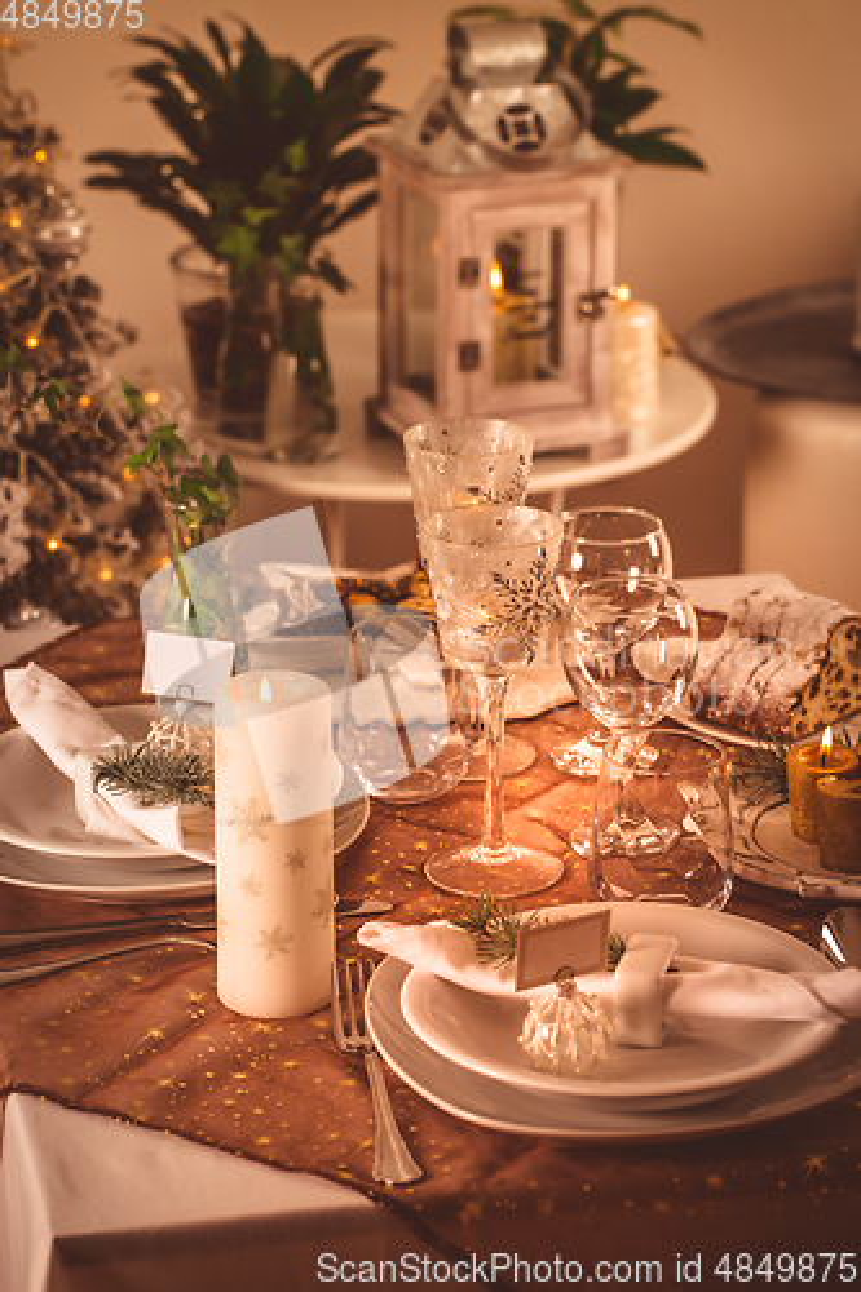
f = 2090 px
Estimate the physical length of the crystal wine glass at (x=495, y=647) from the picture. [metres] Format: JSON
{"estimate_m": 0.233}

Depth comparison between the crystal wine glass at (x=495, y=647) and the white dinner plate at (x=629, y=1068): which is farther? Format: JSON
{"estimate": "crystal wine glass"}

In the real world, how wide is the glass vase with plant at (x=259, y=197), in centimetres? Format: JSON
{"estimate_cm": 32.3}

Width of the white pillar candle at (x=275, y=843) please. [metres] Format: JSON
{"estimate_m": 0.064}

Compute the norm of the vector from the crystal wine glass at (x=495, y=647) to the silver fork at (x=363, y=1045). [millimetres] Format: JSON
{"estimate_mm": 263}

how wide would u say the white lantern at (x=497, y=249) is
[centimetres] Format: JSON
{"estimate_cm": 25.9}

